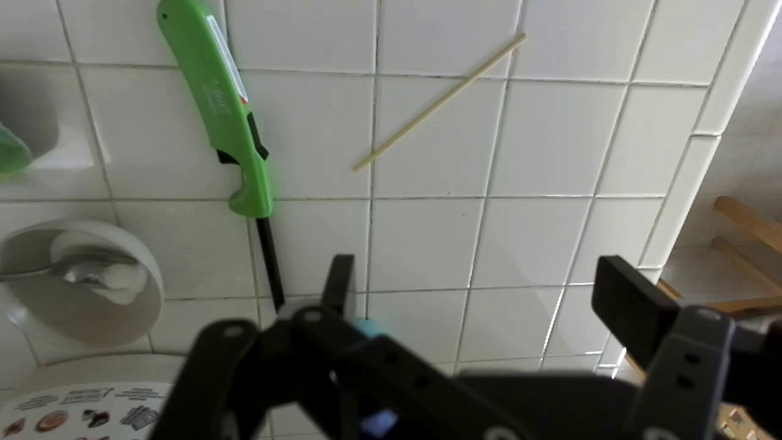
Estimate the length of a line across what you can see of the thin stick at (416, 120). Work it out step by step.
Actual span ≈ 18.2 cm
Edges: (353, 171), (525, 35)
Span in pixels = √((525 − 353)² + (171 − 35)²) = 219 px
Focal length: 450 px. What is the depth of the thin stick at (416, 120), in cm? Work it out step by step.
Depth = focal length × actual span ÷ span in pixels = 450 × 18.2 ÷ 219 = 37.4 cm
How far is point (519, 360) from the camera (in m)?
0.561
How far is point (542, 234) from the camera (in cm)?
46.7
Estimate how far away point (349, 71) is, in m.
0.360
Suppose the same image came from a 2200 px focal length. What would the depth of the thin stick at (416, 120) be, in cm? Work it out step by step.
Depth = focal length × actual span ÷ span in pixels = 2200 × 18.2 ÷ 219 = 182.8 cm
